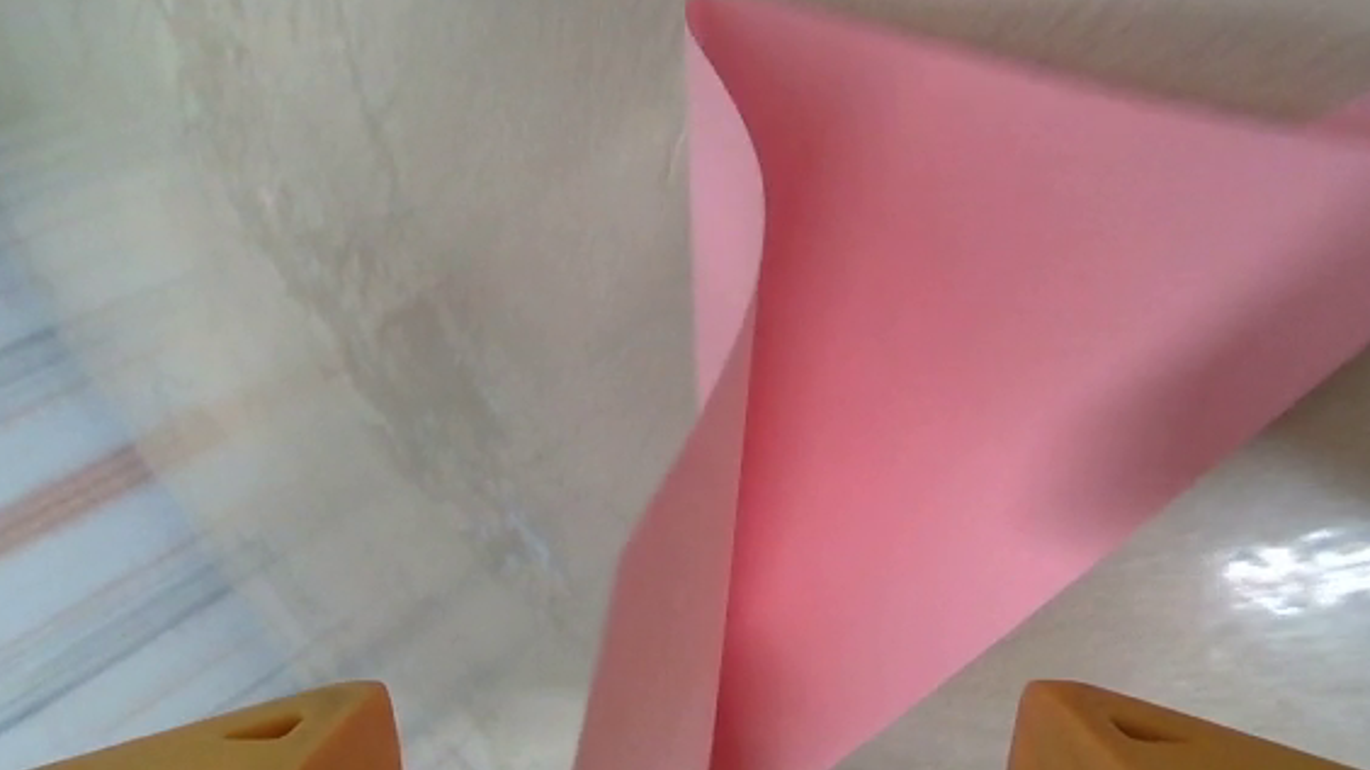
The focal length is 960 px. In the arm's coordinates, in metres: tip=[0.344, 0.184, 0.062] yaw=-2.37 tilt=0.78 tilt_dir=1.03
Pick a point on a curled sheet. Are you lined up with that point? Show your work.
Curled sheet: pixel (1004, 295)
Going straight down, the gripper lands at: (957, 492)
Gap right in the picture ≈ 0.000 m
Gap up in the picture ≈ 0.028 m
Picture right, in the arm's axes = (cos(yaw), sin(yaw)) = (cos(-2.37), sin(-2.37)) = (-0.717, -0.697)
Picture up, in the arm's axes = (-sin(yaw), cos(yaw)) = (0.697, -0.717)
Move = gap right × picture right + gap up × picture up = 0.000 × (-0.717, -0.697) + 0.028 × (0.697, -0.717) = (0.020, -0.020) m
New position = tip + move = (0.344, 0.184) + (0.020, -0.020) = (0.364, 0.164) m
Length of the move = √(0.020² + (-0.020)²) = 0.028 m
Lined up (within 0.02 m)? 0.028 ≥ 0.02, so no
